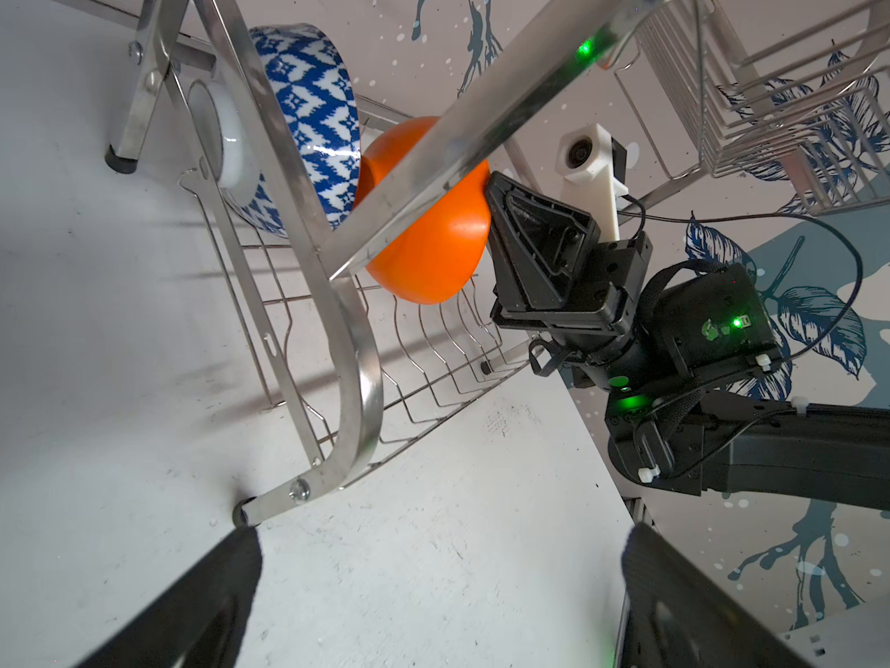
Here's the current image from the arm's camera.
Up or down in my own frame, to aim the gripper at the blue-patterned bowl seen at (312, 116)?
up
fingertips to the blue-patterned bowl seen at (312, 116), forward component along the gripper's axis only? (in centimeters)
roughly 15 cm
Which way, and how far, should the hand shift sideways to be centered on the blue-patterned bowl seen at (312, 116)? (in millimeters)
60 mm to the left
